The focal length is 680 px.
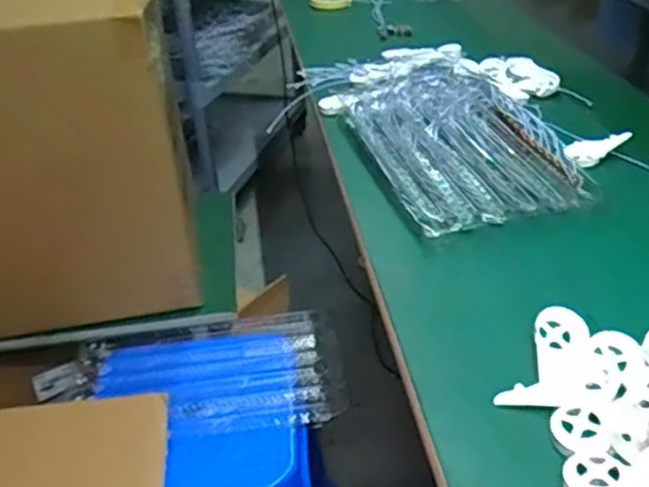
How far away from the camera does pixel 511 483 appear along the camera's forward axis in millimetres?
472

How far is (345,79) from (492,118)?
0.27 metres

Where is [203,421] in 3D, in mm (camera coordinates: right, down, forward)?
(-162, 237, 917)

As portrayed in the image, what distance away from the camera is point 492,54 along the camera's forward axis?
115.4 centimetres

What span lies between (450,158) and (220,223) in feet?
1.74

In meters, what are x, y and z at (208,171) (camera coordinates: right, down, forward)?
(-0.357, -0.223, 2.119)

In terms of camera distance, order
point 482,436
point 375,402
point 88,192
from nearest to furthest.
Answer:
point 482,436
point 88,192
point 375,402

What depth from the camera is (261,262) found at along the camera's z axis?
82.84 inches

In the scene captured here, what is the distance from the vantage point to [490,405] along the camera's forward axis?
0.53m

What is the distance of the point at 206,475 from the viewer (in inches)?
33.74

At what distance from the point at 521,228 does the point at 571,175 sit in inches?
4.73

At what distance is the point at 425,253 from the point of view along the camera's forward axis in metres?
0.70

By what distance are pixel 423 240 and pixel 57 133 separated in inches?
25.12

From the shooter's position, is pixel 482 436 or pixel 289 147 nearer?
pixel 482 436

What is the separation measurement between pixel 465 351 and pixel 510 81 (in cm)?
63.2

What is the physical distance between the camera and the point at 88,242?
4.698 feet

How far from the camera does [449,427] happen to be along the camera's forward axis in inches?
20.34

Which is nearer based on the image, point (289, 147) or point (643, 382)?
point (643, 382)

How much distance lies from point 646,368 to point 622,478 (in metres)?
0.12

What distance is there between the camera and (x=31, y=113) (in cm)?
99.1

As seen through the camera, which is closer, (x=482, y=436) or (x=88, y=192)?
(x=482, y=436)

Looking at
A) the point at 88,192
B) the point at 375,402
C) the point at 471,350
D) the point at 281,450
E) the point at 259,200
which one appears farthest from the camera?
the point at 259,200

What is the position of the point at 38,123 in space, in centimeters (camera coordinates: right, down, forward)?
(-42.3, -17.7, 102.3)
